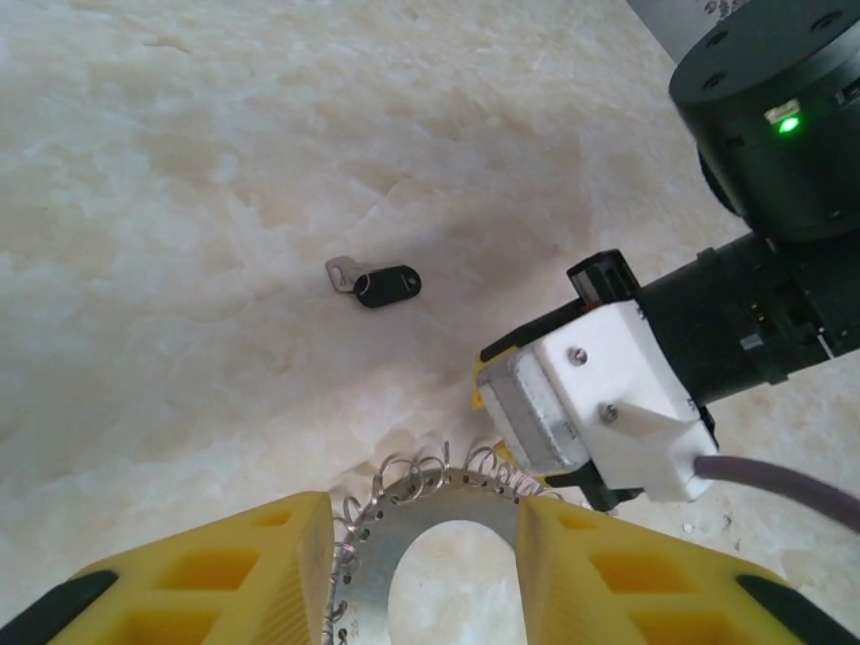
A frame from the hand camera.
What depth would a depth sensor at the camera report for the small key at 380,288? Around 32.9 cm.
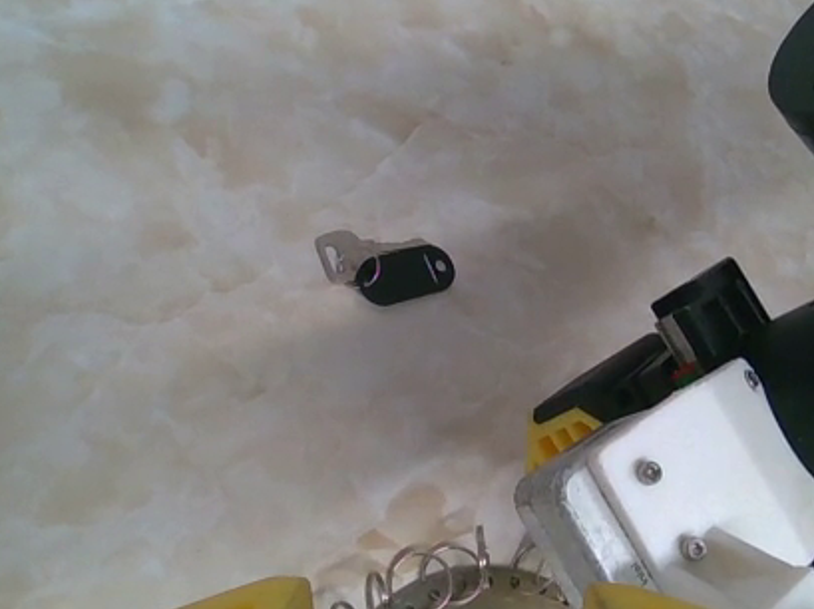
What depth would a depth sensor at the camera report for the small key? Around 33.3 cm.
